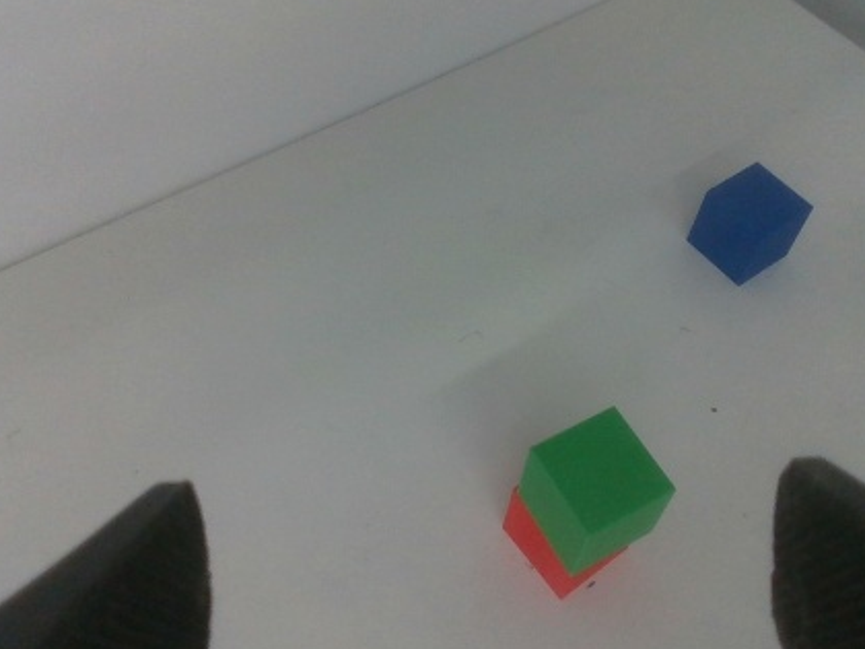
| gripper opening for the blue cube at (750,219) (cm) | 6.8 |
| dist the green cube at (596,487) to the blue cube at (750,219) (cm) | 26.2 |
